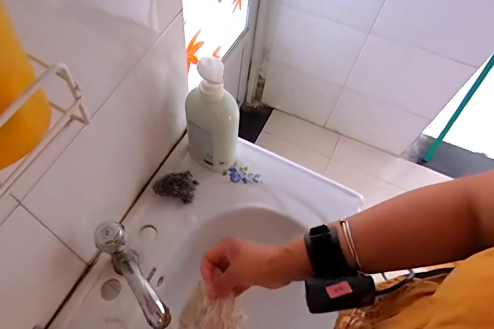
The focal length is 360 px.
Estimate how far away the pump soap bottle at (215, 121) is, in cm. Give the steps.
Edges: (211, 56), (211, 170)
Actual size: about 18.6 cm
Size in the image = 170 - 56 = 114 px
Depth = focal length * actual size / size in the image = 360 * 18.6 / 114 = 58.7 cm
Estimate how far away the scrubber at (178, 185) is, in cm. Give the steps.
Edges: (152, 185), (198, 184)
Actual size: about 8.0 cm
Size in the image = sqrt((198 - 152)^2 + (185 - 184)^2) = 46 px
Depth = focal length * actual size / size in the image = 360 * 8.0 / 46 = 62.6 cm
